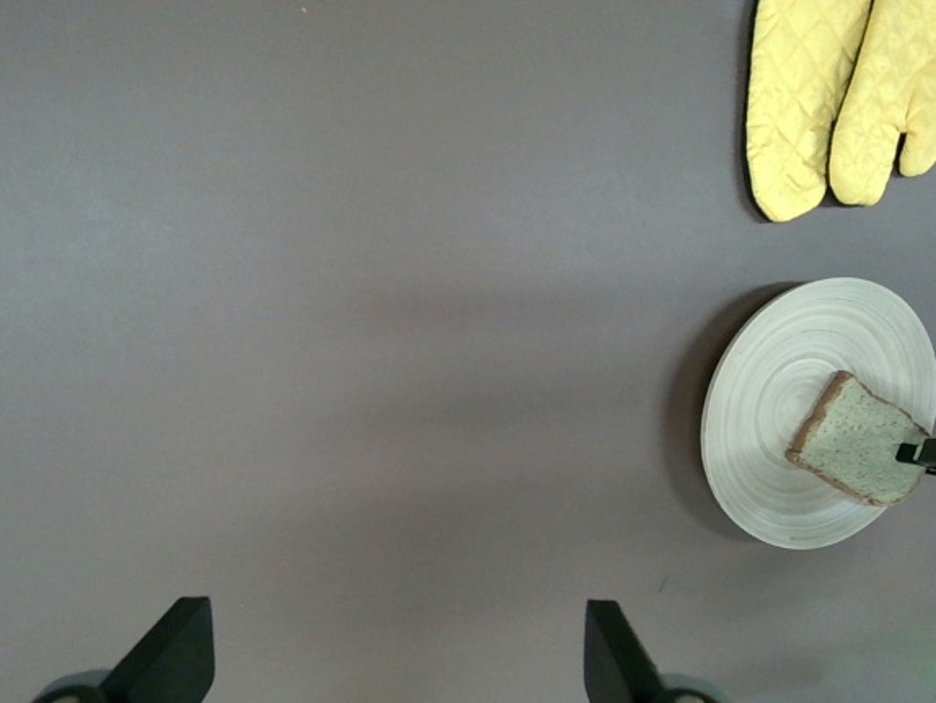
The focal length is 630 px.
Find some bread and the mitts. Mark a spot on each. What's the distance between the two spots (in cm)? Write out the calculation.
Bread: at (858, 439), depth ~ 71.9 cm
Mitts: at (842, 98), depth ~ 63.9 cm
Gap in the image plane ~ 36.0 cm
Depth gap = 71.9 - 63.9 = 8.0 cm
Distance = sqrt(gap in the image plane**2 + depth gap**2) = sqrt(36.0**2 + 8.0**2) = 36.9 cm
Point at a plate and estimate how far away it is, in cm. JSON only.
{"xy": [750, 428], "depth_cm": 69.8}
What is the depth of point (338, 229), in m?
0.567
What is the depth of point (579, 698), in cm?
72.8
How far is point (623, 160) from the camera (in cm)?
61.7
